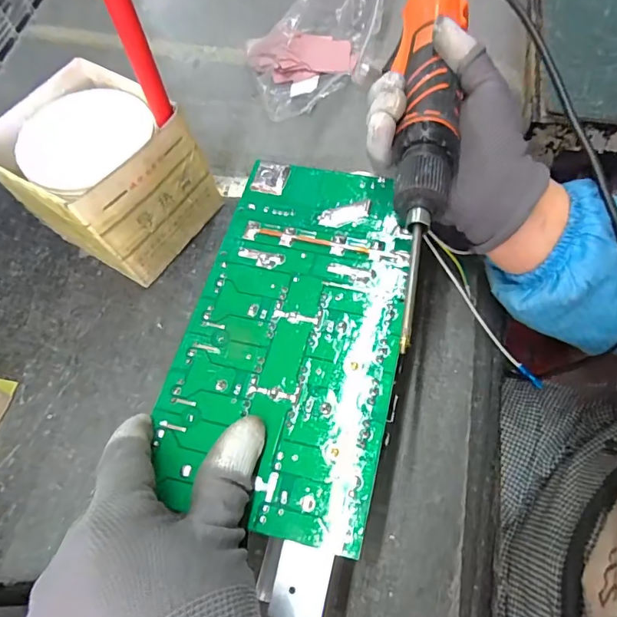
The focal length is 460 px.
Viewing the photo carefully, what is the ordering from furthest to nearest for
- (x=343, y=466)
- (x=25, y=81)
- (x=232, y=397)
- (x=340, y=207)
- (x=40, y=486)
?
(x=25, y=81) > (x=40, y=486) > (x=340, y=207) > (x=232, y=397) > (x=343, y=466)

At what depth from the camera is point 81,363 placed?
380mm

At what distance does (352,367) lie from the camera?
0.840 feet

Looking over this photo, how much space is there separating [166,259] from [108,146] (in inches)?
3.96

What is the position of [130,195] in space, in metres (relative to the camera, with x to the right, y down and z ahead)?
(-0.123, -0.080, 0.333)

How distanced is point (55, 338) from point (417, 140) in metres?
0.321

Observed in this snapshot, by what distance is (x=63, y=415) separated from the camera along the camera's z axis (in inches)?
14.32

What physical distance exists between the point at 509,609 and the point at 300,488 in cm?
28.3

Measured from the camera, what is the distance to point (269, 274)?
0.955ft

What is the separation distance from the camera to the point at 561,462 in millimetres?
429

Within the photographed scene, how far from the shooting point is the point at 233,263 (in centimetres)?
29.8

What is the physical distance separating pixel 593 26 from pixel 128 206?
54.6 centimetres

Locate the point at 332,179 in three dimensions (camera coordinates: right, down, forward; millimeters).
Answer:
(17, -90, 318)

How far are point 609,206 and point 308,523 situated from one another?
28.2 cm

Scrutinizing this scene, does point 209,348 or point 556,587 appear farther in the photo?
point 556,587

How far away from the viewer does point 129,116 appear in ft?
1.153

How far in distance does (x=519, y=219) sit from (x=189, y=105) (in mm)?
382

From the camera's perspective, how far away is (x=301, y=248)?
0.296 m

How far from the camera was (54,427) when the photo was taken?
1.182 ft

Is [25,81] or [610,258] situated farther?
[25,81]

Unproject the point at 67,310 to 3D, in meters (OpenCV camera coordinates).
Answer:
(-0.199, 0.001, 0.404)

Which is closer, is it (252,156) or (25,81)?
(252,156)

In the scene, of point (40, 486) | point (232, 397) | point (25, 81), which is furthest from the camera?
point (25, 81)
